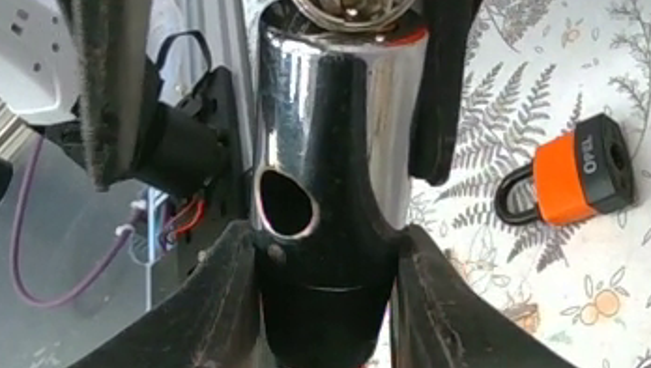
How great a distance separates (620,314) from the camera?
36.0 centimetres

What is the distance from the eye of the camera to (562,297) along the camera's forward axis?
0.39 m

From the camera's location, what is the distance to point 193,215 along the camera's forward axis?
2.068 ft

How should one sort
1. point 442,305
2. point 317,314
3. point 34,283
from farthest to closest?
point 34,283
point 317,314
point 442,305

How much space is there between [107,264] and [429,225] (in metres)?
0.35

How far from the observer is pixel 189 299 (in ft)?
0.34

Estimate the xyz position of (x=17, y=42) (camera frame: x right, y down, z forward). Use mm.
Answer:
(-189, -88, 495)

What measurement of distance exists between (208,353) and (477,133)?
1.295 ft

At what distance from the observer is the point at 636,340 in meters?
0.35

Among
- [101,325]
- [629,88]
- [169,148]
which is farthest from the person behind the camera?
[101,325]

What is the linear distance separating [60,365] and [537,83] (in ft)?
1.56

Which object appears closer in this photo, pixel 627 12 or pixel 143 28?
pixel 143 28

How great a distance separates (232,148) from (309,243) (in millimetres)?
520

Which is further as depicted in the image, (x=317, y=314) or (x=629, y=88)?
(x=629, y=88)

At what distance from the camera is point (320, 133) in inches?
4.28

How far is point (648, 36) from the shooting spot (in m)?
0.41

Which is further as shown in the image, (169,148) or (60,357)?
(60,357)

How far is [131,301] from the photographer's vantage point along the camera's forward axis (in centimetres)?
65.8

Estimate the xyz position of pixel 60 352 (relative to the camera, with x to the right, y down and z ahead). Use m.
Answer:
(-0.229, 0.145, 0.710)

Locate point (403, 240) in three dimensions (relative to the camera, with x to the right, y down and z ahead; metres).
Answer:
(0.012, 0.009, 0.127)

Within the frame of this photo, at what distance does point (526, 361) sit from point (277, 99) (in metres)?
0.05

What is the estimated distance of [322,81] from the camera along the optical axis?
0.10 metres

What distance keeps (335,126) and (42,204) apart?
82.2cm
